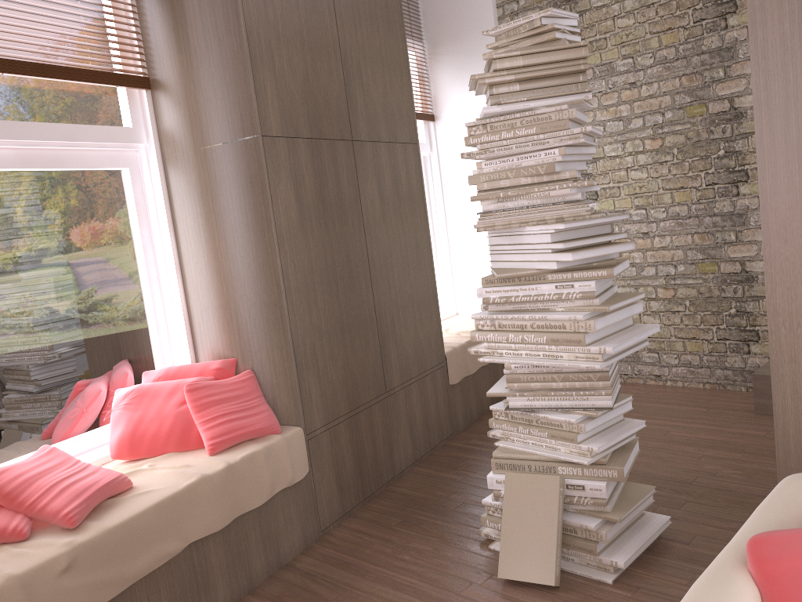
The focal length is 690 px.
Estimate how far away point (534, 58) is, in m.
2.682
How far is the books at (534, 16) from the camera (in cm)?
269.0
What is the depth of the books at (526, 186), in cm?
278.0
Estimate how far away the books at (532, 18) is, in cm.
267.5
